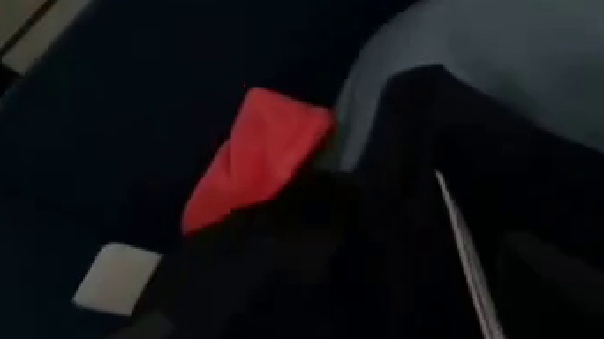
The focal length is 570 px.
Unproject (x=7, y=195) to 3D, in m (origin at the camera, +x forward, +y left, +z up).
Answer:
(0.265, 0.132, -0.011)

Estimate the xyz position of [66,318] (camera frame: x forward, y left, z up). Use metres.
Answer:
(0.244, 0.097, -0.062)

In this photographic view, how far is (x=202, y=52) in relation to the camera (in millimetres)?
267

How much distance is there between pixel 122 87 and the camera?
26.0cm

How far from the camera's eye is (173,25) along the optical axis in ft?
0.836

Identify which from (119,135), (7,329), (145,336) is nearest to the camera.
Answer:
(145,336)

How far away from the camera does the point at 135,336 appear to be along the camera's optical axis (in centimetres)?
6.6

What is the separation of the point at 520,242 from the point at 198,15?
199 mm

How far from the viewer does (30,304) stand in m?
0.238

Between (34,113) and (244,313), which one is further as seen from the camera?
(34,113)

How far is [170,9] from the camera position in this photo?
250mm

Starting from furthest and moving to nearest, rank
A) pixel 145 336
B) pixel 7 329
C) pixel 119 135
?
pixel 119 135 > pixel 7 329 > pixel 145 336

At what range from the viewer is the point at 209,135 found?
29.0 centimetres

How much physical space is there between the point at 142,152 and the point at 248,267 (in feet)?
0.680

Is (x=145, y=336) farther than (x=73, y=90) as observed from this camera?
No

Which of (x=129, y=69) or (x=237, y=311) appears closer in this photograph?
(x=237, y=311)

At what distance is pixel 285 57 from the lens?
0.285 m

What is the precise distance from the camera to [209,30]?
26.2 centimetres

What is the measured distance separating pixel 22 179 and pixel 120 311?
75 millimetres

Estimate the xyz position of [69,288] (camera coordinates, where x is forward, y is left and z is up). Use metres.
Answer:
(0.256, 0.101, -0.052)

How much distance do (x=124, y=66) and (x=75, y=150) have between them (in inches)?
1.84
